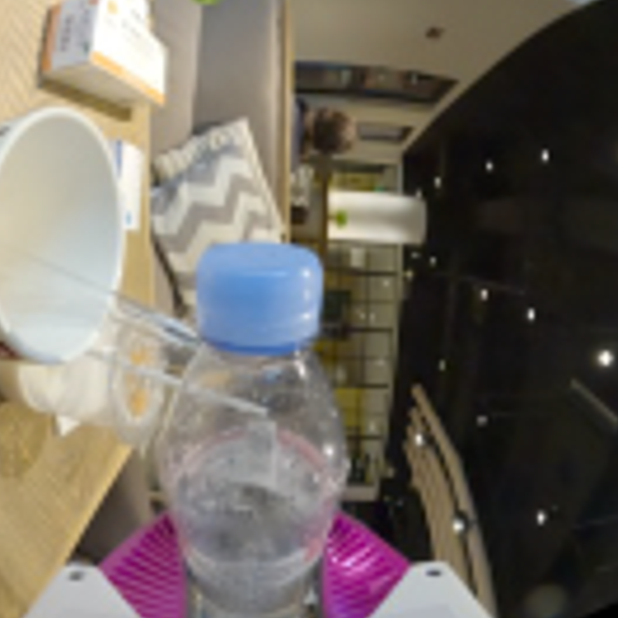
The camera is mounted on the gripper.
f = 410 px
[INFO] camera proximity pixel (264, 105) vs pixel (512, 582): pixel (264, 105)
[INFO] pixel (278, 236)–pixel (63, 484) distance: 1.14 metres
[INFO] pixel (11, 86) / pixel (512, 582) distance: 4.08 metres
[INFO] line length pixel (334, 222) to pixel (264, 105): 3.82 metres
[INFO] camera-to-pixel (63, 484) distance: 0.30 metres
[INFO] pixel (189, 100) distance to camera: 1.16 metres
